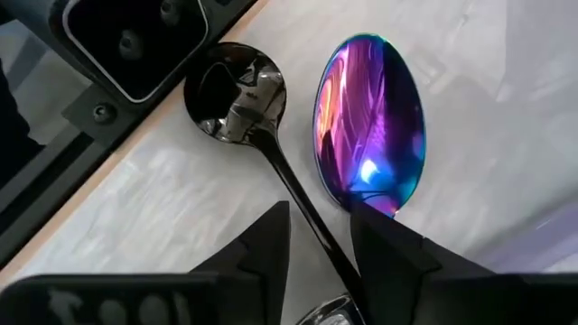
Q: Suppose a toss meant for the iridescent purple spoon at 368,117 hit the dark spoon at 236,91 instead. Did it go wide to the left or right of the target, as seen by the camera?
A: Left.
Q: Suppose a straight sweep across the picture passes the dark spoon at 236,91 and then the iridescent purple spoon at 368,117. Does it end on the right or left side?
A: Right.
